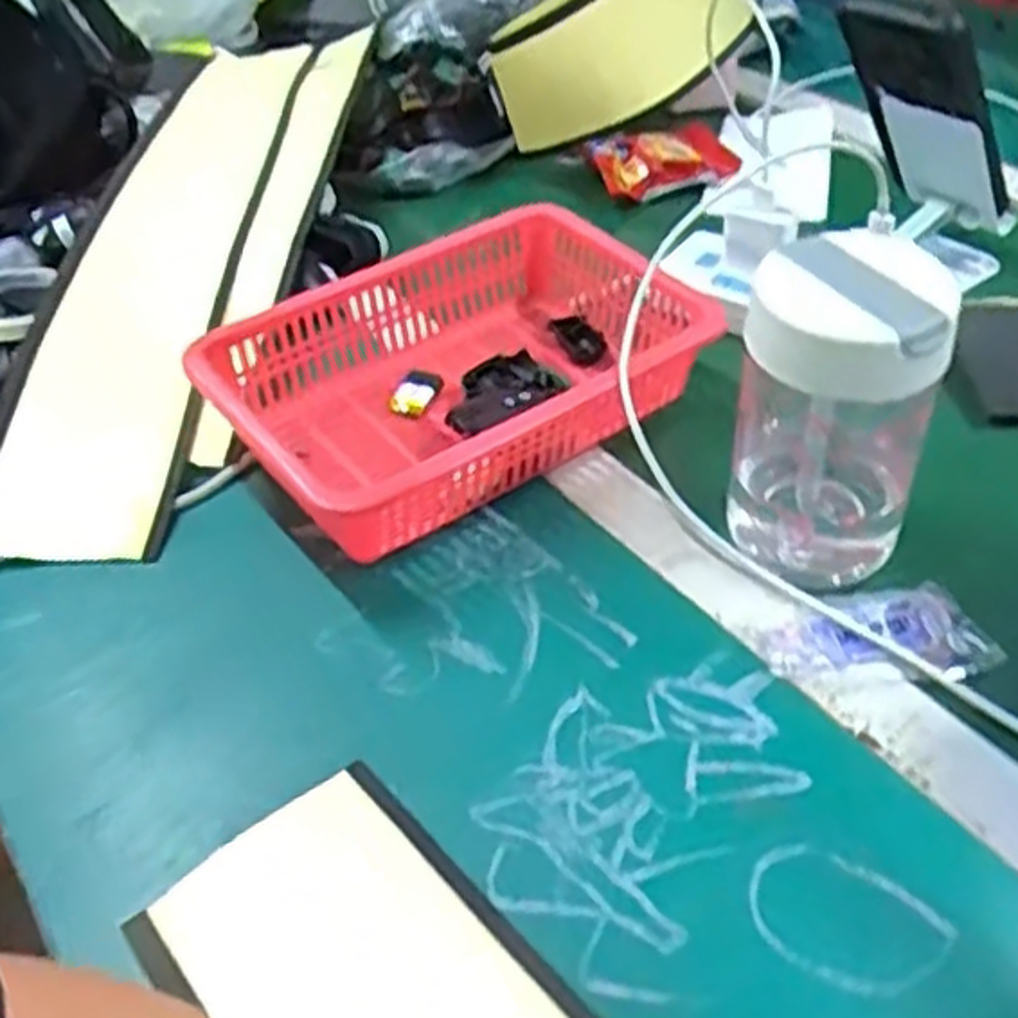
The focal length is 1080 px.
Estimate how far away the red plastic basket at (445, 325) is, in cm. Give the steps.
Edge pixels: (261, 469), (660, 271)
Physical size: about 24.8 cm
Size in the image = sqrt((660 - 261)^2 + (469 - 271)^2) = 445 px
Depth = focal length * physical size / size in the image = 1080 * 24.8 / 445 = 60.2 cm
